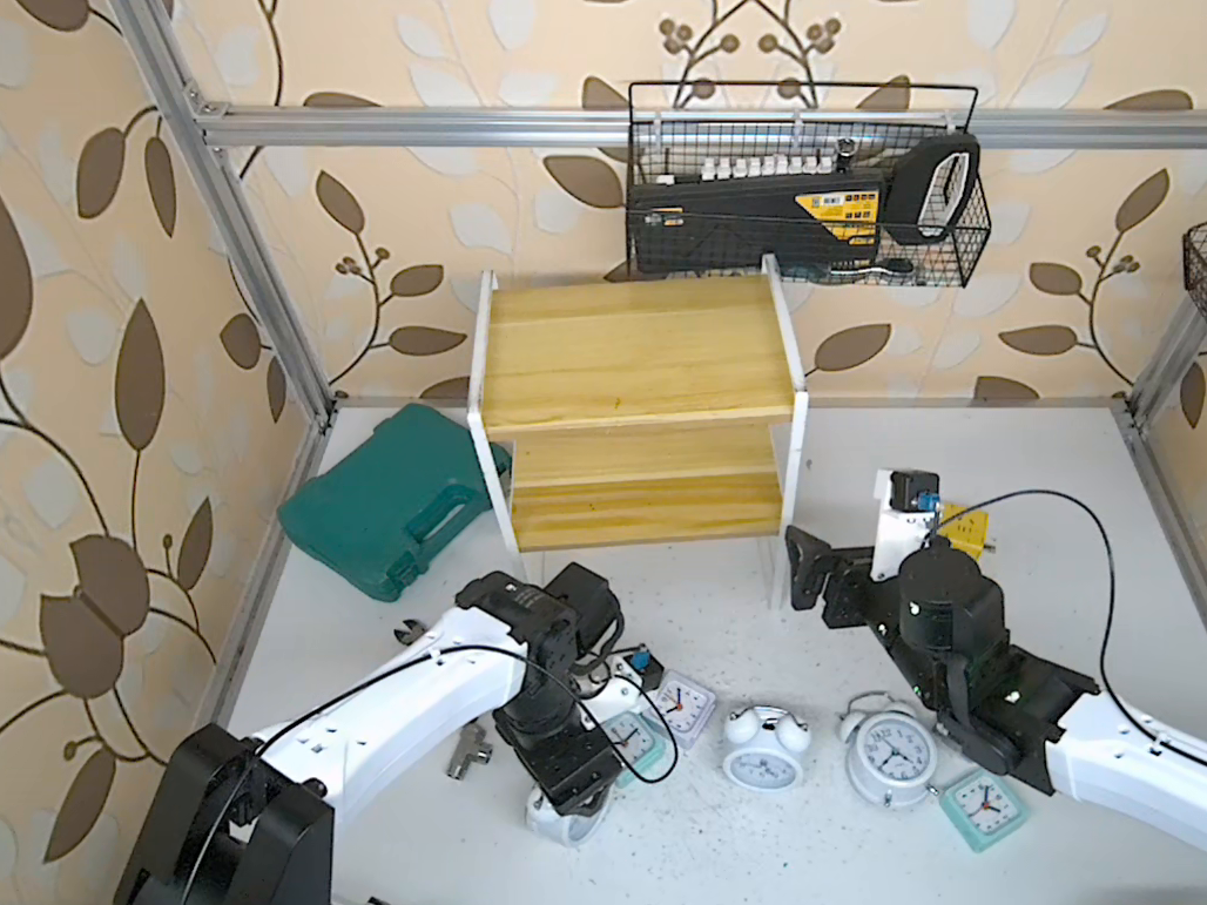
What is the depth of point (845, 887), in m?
0.83
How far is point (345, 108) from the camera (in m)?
0.94
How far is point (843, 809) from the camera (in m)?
0.88
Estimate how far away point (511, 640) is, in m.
0.58
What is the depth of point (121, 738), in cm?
86.1
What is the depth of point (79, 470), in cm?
79.1
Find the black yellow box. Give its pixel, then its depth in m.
(717, 222), 0.846 m
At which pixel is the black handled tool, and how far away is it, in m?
(916, 166), 0.841 m
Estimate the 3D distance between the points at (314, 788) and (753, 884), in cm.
51.9
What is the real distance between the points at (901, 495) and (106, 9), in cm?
87.1
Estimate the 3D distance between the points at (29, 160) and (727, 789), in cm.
84.7
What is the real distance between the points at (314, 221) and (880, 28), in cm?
67.9
